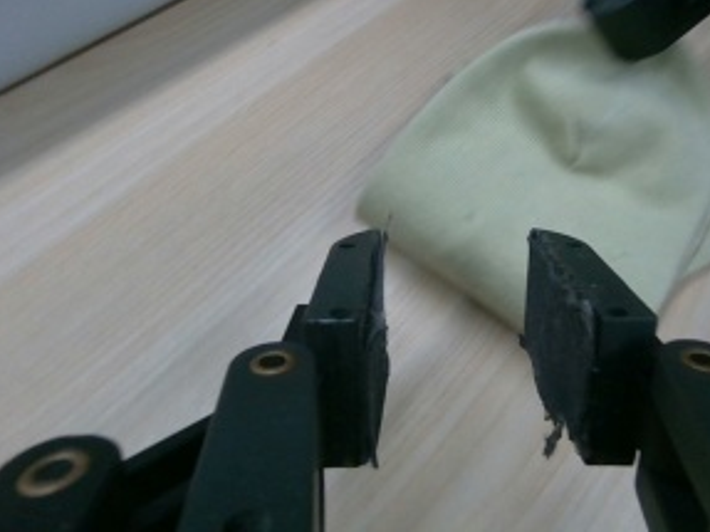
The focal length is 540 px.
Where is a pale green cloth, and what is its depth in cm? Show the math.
Location: (567, 139)
Edge pixels: (460, 71), (675, 286)
Apparent span = √((675 - 460)² + (286 - 71)²) = 304 px
Physical span ≈ 8.4 cm
Depth = focal length · physical span / apparent span = 540 · 8.4 / 304 = 14.9 cm
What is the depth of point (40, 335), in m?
0.137
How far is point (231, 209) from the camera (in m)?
0.160
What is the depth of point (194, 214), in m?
0.158
